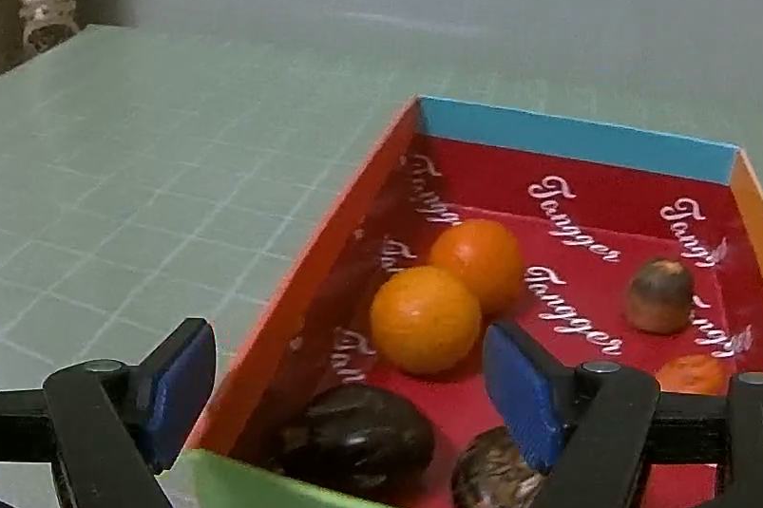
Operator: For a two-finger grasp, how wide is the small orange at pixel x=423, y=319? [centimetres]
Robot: 3.9 cm
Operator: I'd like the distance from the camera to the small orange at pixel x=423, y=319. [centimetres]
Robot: 23.8 cm
